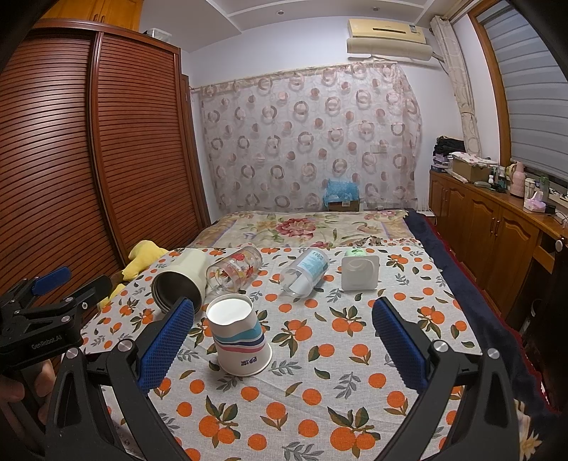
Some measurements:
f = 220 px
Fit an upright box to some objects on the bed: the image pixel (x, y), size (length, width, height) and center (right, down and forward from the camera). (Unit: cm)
1. white paper cup: [243, 349]; [6.0, 5.6, 8.4]; [-4.8, 12.4, 22.4] cm

